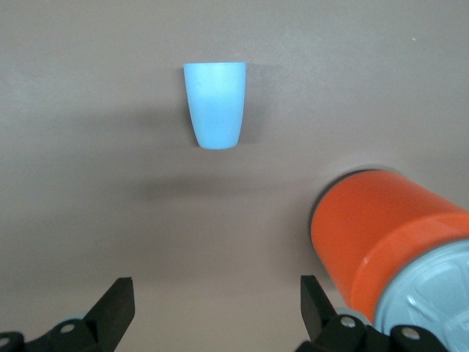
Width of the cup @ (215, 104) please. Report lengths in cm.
7.0 centimetres

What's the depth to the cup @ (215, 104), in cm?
33.8 centimetres

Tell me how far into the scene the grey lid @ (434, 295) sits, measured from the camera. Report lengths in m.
0.254 metres

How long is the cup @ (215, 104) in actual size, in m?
0.105 metres

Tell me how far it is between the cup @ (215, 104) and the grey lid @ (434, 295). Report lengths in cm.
29.4 centimetres

